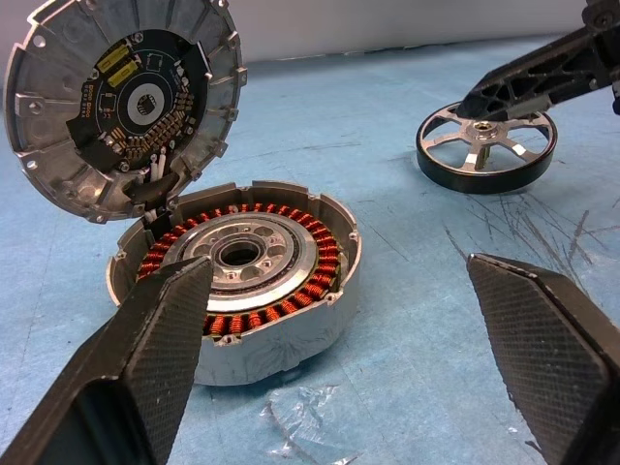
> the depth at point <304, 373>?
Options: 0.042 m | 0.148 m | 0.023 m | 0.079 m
0.148 m
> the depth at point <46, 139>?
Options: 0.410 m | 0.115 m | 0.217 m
0.115 m
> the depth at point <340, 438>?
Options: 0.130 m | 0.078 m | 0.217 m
0.130 m
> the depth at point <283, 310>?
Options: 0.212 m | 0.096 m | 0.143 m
0.143 m
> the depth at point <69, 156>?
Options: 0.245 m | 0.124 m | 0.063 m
0.124 m
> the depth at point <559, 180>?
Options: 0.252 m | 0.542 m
0.252 m
